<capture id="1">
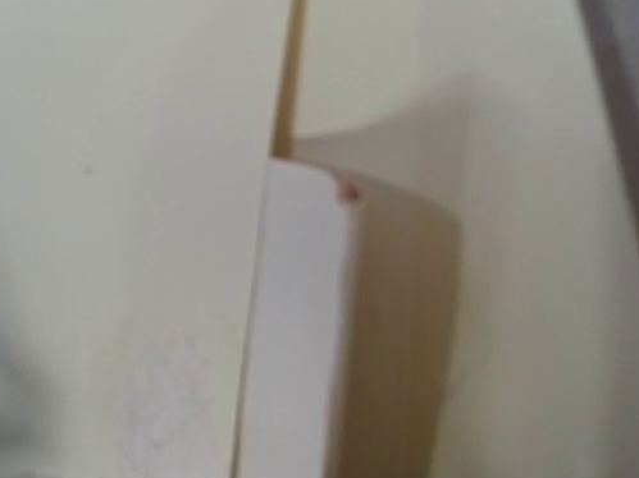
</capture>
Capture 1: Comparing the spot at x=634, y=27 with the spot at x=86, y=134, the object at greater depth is the spot at x=86, y=134.
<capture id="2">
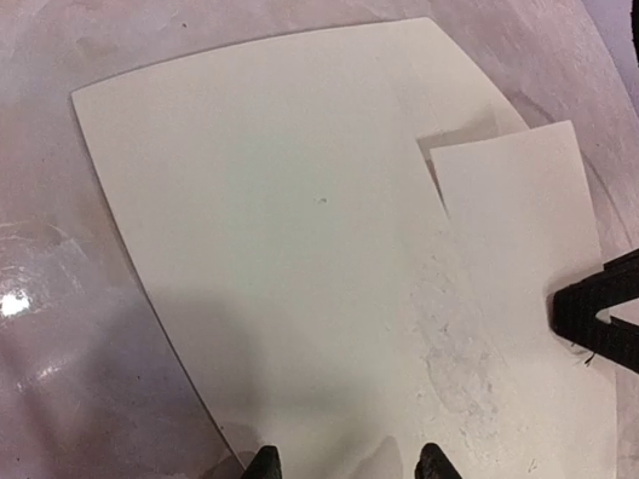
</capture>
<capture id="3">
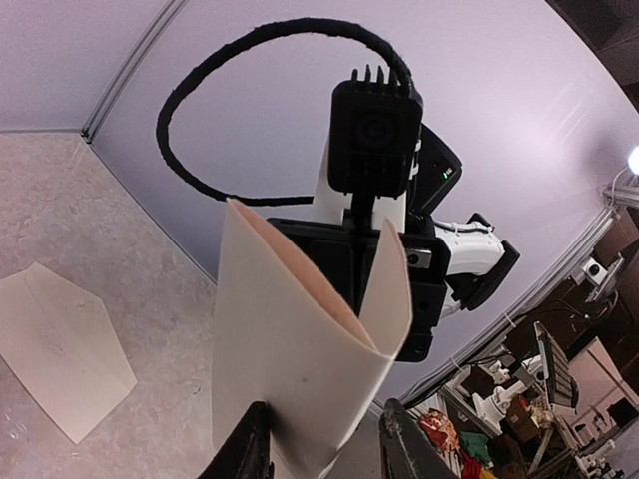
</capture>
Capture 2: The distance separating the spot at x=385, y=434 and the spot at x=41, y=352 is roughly 9.2cm.
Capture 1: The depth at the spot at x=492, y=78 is 8.3cm.
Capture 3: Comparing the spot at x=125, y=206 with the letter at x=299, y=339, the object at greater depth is the spot at x=125, y=206.
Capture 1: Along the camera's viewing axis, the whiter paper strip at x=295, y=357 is 9.4cm out.
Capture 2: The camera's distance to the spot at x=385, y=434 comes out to 11.2cm.
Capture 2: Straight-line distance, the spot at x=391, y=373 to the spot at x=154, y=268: 7.1cm.
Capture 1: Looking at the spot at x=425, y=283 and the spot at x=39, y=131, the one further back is the spot at x=39, y=131.
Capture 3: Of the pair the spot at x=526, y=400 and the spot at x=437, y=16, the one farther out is the spot at x=526, y=400.
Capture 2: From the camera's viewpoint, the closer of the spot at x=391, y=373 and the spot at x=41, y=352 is the spot at x=41, y=352.
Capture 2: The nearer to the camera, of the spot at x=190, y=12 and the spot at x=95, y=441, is the spot at x=95, y=441.
